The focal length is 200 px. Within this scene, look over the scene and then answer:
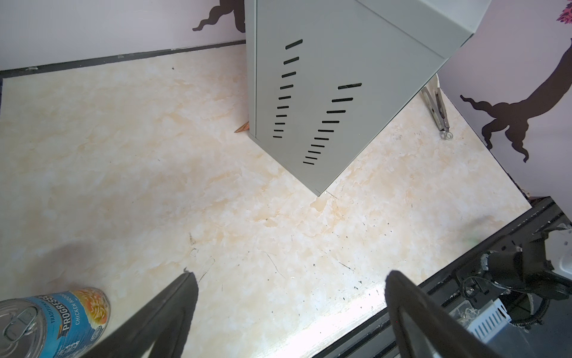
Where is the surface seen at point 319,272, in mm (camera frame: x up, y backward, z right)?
(-186, -389, 59)

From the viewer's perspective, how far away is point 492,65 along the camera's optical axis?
58.2 cm

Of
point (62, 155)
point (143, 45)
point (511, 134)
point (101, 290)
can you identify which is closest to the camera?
point (101, 290)

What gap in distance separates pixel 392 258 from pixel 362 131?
12.26 inches

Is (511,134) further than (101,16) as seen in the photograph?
Yes

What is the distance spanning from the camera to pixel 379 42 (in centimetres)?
16.7

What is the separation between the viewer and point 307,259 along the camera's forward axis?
1.294ft

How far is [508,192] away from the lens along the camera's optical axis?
53.8 centimetres

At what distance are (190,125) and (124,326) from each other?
0.457 metres

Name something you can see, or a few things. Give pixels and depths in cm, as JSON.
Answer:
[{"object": "blue-labelled can", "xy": [52, 322], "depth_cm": 23.0}]

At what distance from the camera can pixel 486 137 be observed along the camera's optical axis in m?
0.642

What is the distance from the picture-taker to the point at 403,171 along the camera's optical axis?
50.8 cm

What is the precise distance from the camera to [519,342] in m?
0.395

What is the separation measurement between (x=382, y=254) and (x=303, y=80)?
1.204 feet

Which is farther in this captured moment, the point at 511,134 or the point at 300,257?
the point at 511,134

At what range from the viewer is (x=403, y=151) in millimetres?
533

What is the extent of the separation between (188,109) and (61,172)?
25.7cm

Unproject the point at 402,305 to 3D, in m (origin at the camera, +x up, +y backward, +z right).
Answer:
(-0.051, -0.080, 0.045)
